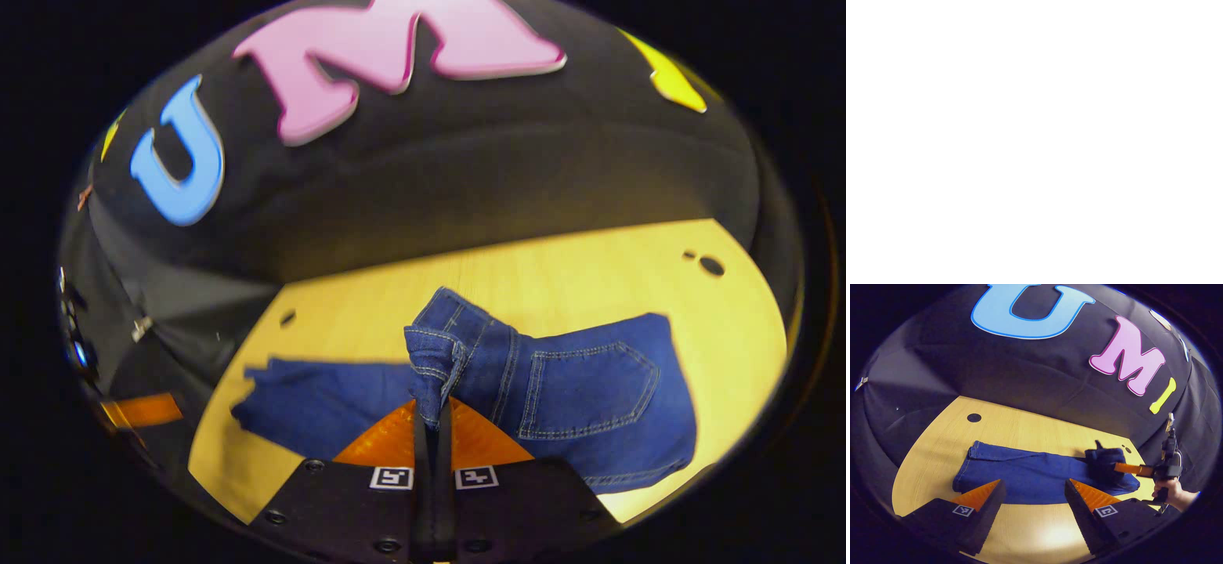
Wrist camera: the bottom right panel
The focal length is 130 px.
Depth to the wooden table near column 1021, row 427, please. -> 477 millimeters
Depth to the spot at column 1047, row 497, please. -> 276 millimeters
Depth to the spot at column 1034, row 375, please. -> 388 millimeters
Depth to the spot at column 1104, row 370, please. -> 345 millimeters
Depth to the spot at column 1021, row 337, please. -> 272 millimeters
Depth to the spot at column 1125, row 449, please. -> 604 millimeters
